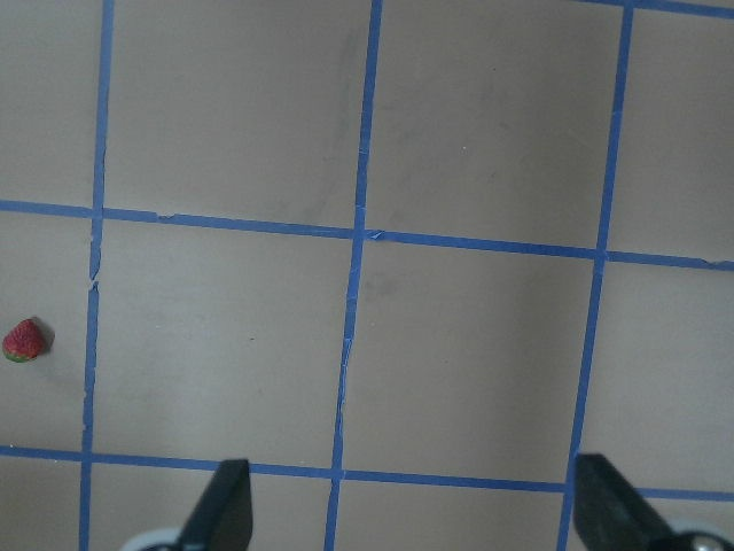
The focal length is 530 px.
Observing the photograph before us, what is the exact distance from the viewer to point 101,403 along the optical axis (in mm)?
513

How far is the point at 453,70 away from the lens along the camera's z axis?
0.495 metres

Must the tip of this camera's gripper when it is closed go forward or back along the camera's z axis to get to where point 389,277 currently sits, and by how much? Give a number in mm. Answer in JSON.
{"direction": "forward", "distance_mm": 351}

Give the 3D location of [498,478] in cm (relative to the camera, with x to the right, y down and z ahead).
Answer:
(13.1, 20.2, 53.7)

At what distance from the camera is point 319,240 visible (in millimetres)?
506

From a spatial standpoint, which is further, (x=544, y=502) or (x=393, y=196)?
(x=544, y=502)

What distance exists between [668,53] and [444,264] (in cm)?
28.9

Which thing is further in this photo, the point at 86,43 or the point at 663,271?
the point at 663,271

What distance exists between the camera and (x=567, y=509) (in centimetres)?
54.3

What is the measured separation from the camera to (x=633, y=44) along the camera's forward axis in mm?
498

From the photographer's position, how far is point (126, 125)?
1.602 ft

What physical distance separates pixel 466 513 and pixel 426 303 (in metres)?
0.220

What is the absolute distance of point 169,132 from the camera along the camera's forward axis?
49.0 centimetres

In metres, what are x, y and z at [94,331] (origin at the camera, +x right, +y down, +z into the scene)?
(-0.260, 0.051, 0.506)

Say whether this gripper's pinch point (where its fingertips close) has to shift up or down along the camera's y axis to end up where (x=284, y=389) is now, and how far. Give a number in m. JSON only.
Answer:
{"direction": "down", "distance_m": 0.052}

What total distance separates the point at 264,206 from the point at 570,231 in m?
0.294

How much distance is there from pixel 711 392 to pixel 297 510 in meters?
0.434

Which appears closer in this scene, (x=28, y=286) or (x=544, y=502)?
(x=28, y=286)

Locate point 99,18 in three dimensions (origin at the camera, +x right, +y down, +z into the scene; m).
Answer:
(-0.243, -0.233, 0.478)

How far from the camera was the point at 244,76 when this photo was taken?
488 millimetres

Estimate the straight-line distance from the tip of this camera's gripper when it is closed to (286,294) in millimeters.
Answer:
363

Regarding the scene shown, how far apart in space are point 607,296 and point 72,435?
0.539 meters

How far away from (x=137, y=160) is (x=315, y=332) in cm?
23.1

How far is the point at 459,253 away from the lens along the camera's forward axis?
512 mm

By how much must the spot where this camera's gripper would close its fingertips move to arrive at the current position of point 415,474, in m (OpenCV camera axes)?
(0.035, 0.140, 0.373)
